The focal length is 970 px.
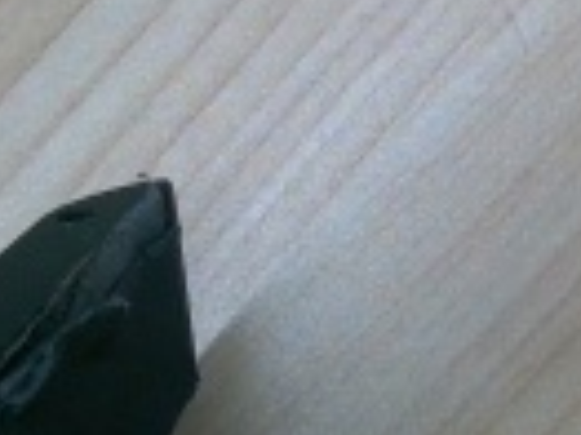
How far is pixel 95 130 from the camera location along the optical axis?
122 millimetres

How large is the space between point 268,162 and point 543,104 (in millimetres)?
33

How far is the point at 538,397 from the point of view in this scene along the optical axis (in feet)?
0.317

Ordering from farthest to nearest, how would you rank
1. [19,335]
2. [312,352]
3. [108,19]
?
[108,19] > [312,352] > [19,335]

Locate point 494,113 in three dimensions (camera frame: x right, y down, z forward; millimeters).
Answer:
(24, -12, 113)

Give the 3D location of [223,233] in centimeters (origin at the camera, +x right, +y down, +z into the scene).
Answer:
(-0.7, 0.2, 11.3)

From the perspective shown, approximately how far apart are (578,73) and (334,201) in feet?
0.111

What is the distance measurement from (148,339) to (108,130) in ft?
0.143

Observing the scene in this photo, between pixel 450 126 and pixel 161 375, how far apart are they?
0.155 ft

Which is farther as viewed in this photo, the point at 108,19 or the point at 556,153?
the point at 108,19

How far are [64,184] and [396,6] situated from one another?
4.5cm

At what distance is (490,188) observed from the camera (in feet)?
0.358

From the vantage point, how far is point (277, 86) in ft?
0.396

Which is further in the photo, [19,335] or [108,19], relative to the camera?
[108,19]

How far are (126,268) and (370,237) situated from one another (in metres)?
0.034

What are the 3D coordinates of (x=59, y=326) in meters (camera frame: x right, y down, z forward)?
(-0.016, 0.008, 0.073)

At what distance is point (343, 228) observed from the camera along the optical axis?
0.110 m

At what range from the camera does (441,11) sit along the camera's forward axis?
122 mm

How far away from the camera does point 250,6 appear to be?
127 millimetres

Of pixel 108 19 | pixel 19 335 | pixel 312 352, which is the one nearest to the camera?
pixel 19 335

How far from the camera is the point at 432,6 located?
122 mm

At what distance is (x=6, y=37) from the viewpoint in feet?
0.430

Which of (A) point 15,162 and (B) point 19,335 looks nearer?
(B) point 19,335
